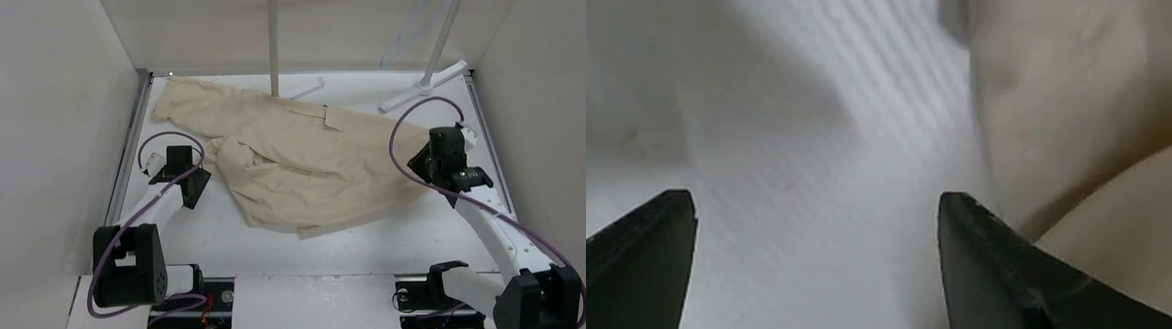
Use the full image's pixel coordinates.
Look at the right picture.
* **forward distance from the gripper tips along the tool axis to the trousers near x=1133, y=14:** 0.052m.
* **required lateral move for the trousers near x=1133, y=14:** Right.
